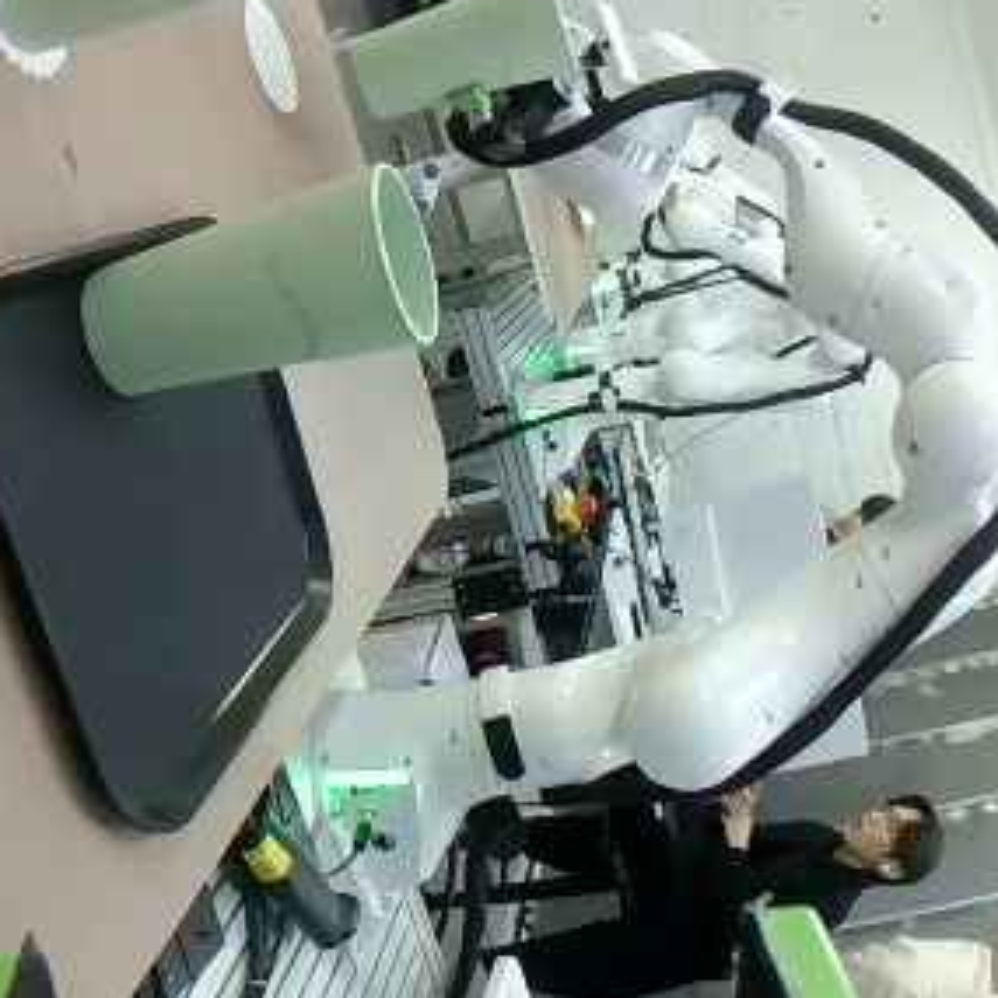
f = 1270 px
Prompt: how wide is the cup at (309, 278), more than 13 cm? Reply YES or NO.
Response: NO

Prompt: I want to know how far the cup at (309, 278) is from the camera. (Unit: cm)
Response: Roughly 55.2 cm

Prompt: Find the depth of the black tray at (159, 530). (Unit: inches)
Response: Roughly 24.9 in

